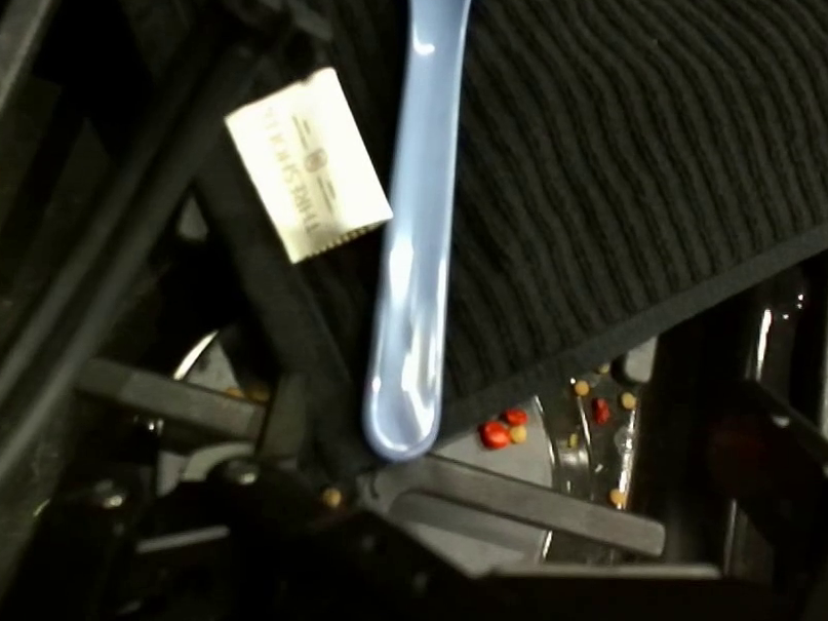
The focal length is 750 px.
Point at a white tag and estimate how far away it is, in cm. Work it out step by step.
Location: (308, 167)
Edge pixels: (276, 91), (344, 243)
Span in pixels = sqrt((344 - 276)^2 + (243 - 91)^2) = 167 px
Real span: about 4.2 cm
Distance = focal length * real span / span in pixels = 750 * 4.2 / 167 = 18.9 cm
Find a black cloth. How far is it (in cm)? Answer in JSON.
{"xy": [696, 160], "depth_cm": 20.6}
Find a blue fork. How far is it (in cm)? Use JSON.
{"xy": [425, 192], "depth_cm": 18.5}
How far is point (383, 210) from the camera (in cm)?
18.1
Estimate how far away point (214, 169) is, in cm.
18.5
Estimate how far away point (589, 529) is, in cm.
18.8
